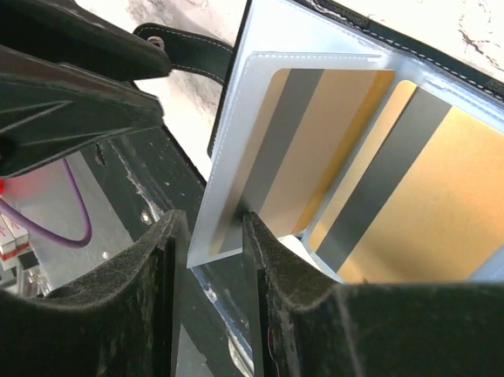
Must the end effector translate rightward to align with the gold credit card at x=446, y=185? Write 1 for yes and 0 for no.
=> 1
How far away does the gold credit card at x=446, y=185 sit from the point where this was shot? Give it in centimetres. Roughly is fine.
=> about 12 centimetres
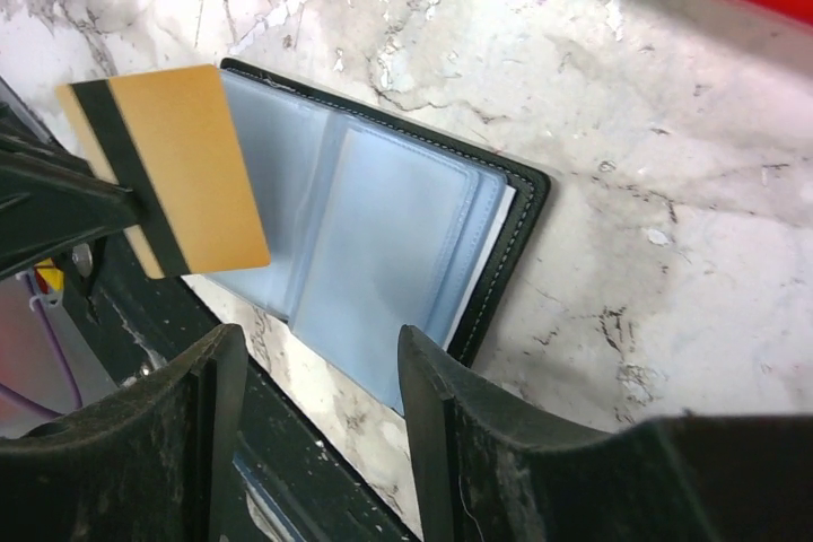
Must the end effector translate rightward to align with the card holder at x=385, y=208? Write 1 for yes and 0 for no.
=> 1
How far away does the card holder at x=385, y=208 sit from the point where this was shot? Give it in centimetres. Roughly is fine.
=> about 17 centimetres
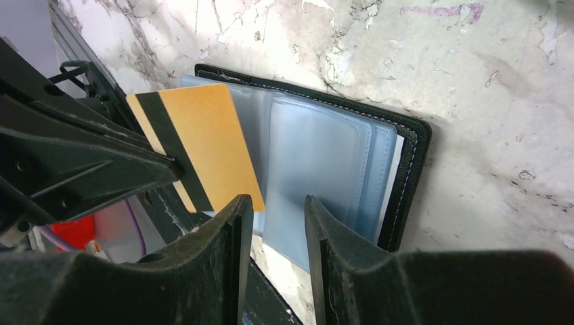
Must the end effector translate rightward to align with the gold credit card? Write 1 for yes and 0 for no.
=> 0
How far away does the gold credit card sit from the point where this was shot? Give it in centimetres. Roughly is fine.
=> about 15 centimetres
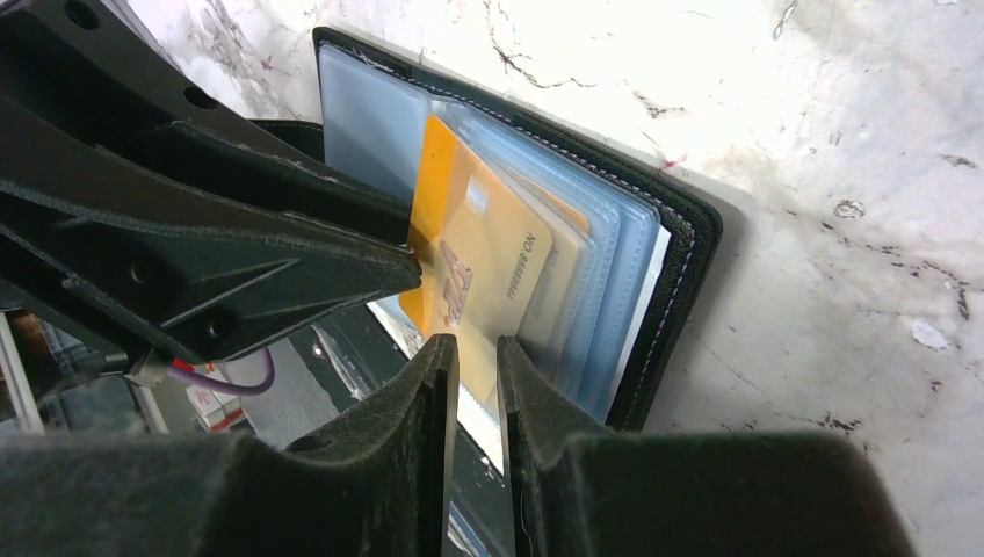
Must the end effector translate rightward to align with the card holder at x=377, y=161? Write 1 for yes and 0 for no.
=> 0
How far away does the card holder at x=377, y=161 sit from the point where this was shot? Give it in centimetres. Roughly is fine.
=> about 17 centimetres
